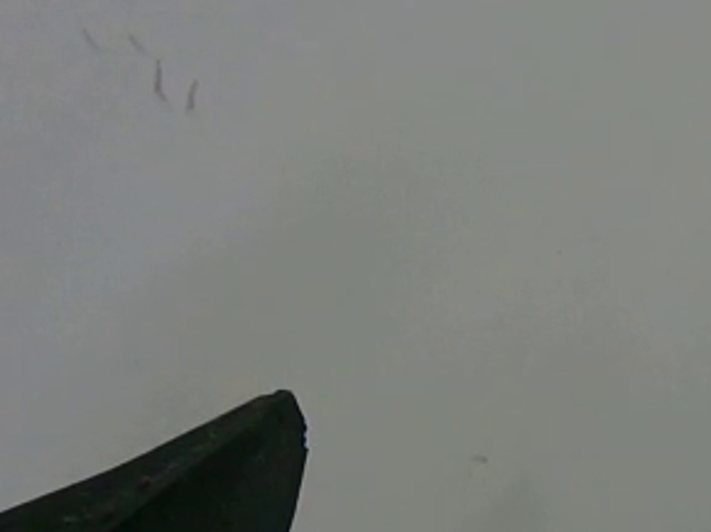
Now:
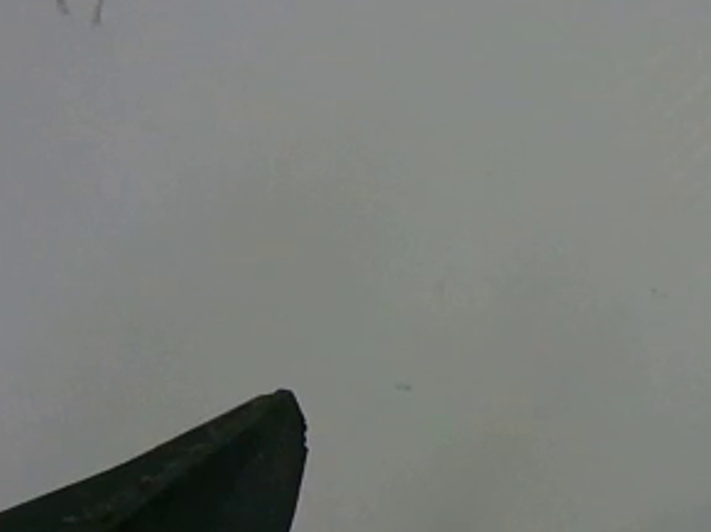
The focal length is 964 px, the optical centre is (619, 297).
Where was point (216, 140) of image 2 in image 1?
[303, 220]
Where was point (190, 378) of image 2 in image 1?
hidden
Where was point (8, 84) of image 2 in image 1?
[112, 167]
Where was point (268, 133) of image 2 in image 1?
[350, 212]
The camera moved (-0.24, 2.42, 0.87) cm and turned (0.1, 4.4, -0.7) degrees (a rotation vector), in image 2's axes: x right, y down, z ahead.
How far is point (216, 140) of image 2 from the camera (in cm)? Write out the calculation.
In image 1: (303, 220)
Lens distortion: small
With the camera's turn undone = (303, 220) rotated by (-0.1, -4.4, 0.7) degrees = (220, 215)
Disparity in y = 215 - 140 = 75 px
Pixels from centre = 215 - 297 = -82 px
Depth = (focal length * move down - pixels from centre * move ahead) / disparity = (964 * 2.42 - (-82) * 0.87) / 75 = (2332.88 - (-71.34)) / 75 = 2404.22 / 75 = 32.1 cm
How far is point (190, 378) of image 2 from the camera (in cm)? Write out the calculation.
In image 1: hidden, so can't triangulate
Estimated depth: about 31.2 cm
